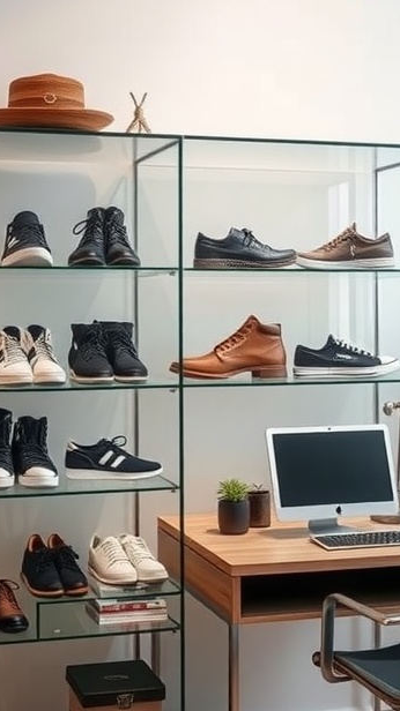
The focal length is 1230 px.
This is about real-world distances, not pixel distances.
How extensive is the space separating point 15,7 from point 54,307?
0.88 metres

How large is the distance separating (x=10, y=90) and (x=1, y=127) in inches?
7.6

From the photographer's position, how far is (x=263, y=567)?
296 centimetres

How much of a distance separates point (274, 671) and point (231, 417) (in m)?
0.84

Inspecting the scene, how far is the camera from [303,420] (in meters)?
3.92

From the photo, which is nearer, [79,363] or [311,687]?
[79,363]

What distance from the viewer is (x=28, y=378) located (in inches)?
126

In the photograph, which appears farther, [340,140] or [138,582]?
[340,140]

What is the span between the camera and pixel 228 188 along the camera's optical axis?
3.71m

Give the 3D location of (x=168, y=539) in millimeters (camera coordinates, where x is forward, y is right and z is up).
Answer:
(3565, -93, -539)

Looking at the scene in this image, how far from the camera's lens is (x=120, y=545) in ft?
10.9

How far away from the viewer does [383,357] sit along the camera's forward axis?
3795 millimetres

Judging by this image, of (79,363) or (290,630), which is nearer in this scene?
(79,363)

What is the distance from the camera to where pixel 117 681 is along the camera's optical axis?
10.8ft

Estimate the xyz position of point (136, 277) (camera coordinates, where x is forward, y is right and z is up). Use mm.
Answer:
(3638, -186, 230)

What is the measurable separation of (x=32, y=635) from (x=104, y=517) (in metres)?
0.62

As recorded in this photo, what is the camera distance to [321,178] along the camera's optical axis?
3769mm

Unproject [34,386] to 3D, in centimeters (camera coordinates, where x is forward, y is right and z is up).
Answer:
(321, -43, -8)

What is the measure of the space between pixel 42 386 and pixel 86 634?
0.65m

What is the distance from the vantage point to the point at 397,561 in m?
3.06

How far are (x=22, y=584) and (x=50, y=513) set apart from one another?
278mm
